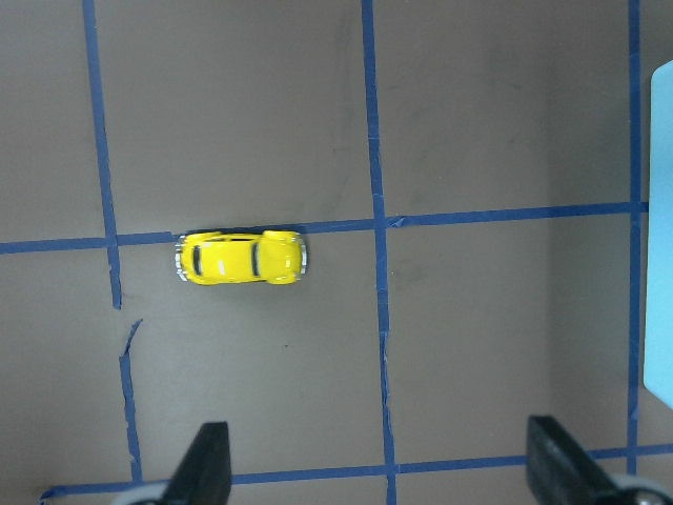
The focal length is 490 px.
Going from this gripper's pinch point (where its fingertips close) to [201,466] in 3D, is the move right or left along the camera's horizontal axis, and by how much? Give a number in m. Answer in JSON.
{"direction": "left", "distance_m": 0.045}

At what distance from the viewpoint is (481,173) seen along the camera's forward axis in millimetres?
442

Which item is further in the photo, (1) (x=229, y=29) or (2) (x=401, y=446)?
(2) (x=401, y=446)

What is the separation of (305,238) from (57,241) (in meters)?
0.23

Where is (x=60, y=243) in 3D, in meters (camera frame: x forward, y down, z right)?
(0.444, -0.005, -0.258)

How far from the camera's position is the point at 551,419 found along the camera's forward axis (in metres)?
0.14

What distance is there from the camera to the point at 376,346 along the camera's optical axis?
46.0 centimetres

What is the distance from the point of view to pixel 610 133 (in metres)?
0.44

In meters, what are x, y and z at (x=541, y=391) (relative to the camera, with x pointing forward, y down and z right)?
(0.467, 0.137, 0.191)

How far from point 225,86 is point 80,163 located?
148 millimetres

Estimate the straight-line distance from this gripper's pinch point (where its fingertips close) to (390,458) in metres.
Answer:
0.35

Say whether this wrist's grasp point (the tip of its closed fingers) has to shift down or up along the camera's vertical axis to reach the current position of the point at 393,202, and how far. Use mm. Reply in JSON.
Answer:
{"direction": "up", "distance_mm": 103}

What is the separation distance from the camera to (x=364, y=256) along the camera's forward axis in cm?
45.0

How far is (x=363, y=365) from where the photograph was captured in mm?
462

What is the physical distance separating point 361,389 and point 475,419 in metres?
0.12

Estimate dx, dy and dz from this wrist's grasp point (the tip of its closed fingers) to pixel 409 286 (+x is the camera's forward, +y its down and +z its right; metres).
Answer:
(0.294, -0.025, 0.051)

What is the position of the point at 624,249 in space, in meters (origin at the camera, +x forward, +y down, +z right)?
(0.452, 0.001, 0.262)

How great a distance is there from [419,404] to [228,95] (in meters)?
0.34

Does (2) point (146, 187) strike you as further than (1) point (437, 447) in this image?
No

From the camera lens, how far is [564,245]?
0.45m

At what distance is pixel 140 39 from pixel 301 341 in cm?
30.5

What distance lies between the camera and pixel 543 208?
1.466 ft

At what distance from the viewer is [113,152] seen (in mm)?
435

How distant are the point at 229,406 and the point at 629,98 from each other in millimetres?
466
